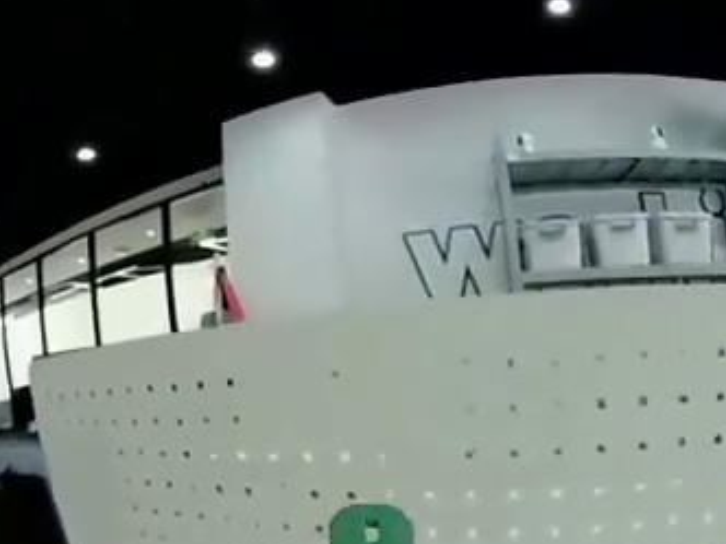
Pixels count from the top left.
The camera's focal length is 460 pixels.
### Which sits further from the lens, pixel (176, 376) or pixel (530, 217)?
pixel (530, 217)

### How far from the camera would you say pixel (291, 494) is (meters)?
0.28

### Report the depth value at pixel (294, 239). Answer in meters.
2.72

